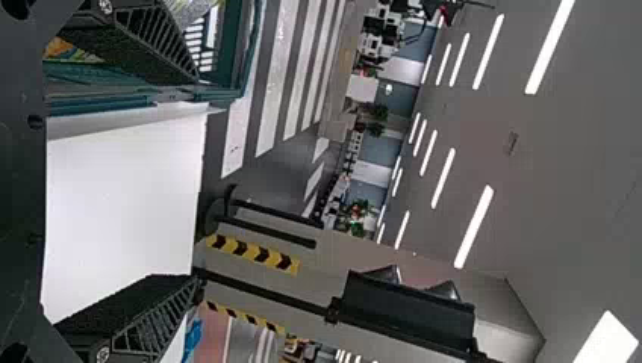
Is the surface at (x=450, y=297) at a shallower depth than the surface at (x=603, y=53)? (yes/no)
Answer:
yes
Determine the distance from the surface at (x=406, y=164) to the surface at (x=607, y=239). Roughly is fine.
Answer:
34 ft
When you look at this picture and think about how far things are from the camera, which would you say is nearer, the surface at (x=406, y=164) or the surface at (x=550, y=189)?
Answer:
the surface at (x=550, y=189)
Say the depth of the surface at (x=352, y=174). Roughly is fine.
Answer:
56 ft
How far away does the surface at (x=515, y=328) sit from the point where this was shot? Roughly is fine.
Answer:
8 ft
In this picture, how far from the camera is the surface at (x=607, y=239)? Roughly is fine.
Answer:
7 ft
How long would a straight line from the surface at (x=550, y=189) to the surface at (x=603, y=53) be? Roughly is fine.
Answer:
4 ft
